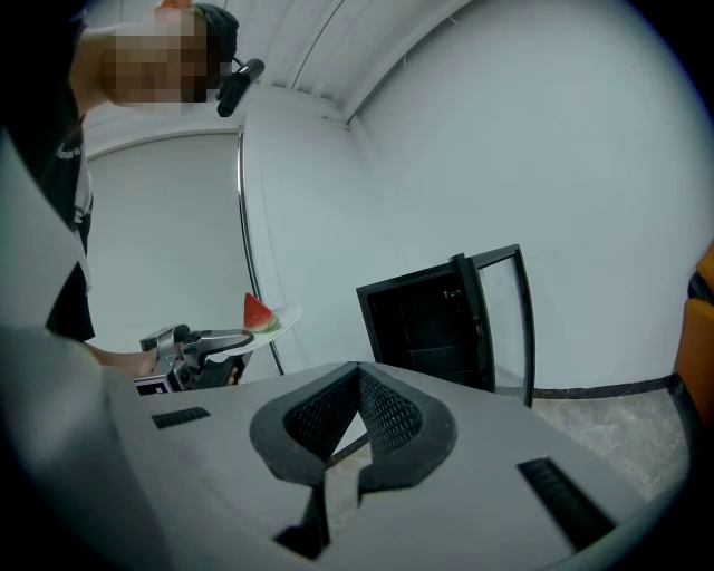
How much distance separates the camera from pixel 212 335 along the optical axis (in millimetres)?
204

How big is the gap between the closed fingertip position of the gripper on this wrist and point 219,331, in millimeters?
241

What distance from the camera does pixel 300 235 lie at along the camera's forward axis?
94.0cm

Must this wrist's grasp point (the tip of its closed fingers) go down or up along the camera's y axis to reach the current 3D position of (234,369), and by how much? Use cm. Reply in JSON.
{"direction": "down", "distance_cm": 8.5}

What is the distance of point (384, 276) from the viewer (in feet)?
4.036

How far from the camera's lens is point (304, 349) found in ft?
2.752

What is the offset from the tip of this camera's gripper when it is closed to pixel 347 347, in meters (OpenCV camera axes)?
(-0.059, 0.341, 0.871)

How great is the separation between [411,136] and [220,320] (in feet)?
5.703

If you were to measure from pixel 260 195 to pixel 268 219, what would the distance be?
0.163 metres

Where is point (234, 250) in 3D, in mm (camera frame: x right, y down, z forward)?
(-750, -194, 881)

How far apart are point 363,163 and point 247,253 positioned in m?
1.231

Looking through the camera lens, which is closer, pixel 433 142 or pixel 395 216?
pixel 433 142

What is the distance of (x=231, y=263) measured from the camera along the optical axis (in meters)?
0.862

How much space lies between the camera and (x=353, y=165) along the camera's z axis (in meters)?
1.268

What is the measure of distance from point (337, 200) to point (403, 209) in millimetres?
491

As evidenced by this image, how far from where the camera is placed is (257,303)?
25.8cm

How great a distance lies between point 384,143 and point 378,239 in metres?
0.824

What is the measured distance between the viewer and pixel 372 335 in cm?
61.3

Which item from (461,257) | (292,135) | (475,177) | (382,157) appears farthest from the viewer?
(382,157)

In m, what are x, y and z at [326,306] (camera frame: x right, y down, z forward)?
(-0.185, 0.138, 0.954)

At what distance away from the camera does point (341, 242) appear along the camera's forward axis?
42.63 inches

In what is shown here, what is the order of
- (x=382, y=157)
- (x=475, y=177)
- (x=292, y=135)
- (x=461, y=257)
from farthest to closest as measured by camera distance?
(x=382, y=157)
(x=292, y=135)
(x=475, y=177)
(x=461, y=257)

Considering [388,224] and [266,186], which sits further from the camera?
[388,224]

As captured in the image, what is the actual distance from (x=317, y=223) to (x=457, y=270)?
0.856m

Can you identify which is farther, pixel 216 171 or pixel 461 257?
pixel 216 171

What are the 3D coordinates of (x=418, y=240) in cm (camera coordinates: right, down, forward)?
(43.4, -30.2, 115.4)

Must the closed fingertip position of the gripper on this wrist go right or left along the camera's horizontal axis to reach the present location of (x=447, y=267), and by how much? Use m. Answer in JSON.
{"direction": "right", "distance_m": 0.278}
